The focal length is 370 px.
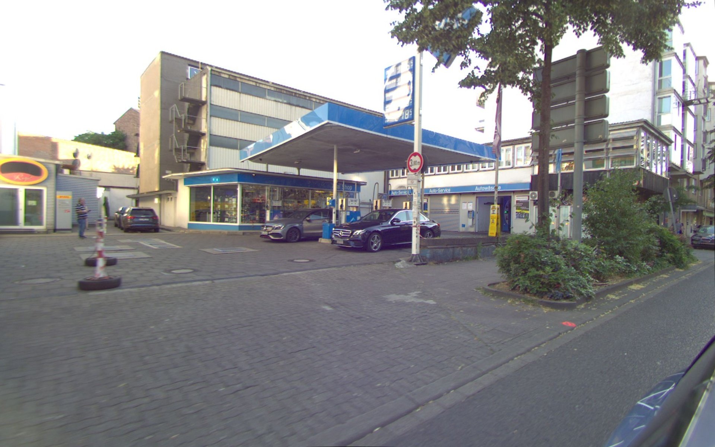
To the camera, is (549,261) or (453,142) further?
(453,142)

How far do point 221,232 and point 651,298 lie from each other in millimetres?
17800

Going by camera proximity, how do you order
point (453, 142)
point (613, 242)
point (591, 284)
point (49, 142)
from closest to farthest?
point (591, 284)
point (613, 242)
point (453, 142)
point (49, 142)

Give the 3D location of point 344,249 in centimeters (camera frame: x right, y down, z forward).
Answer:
(-28, 101, 1294)

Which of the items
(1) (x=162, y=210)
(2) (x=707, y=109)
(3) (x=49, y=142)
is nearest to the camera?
(1) (x=162, y=210)

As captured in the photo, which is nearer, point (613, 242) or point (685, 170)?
point (613, 242)

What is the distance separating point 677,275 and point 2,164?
89.7 ft

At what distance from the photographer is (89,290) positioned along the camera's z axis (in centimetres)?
604

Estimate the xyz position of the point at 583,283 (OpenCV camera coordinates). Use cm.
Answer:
(438, 118, 701)

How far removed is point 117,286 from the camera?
6397 mm

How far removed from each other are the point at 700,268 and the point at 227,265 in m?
14.8

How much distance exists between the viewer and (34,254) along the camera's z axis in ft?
33.2

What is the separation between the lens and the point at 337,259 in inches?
411

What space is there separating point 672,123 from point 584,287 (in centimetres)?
3069

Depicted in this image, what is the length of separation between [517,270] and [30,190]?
22829 mm

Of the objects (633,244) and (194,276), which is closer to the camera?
(194,276)

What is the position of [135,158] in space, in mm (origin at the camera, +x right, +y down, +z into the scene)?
(-21676, -5810, 36942)

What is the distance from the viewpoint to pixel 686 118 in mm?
30455

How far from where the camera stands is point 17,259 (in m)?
9.16

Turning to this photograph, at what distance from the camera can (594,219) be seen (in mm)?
9928

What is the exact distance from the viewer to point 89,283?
6.05 meters

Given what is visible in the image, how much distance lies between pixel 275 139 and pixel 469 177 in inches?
785

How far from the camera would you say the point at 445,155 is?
1831 cm
